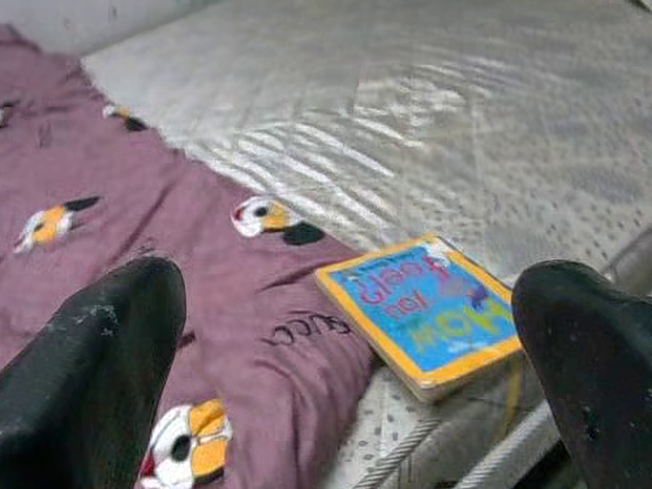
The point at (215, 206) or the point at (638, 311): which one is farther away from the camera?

point at (215, 206)

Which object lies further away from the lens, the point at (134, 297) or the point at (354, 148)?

point at (354, 148)

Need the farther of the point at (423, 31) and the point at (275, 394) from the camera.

point at (423, 31)

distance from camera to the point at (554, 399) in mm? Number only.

89

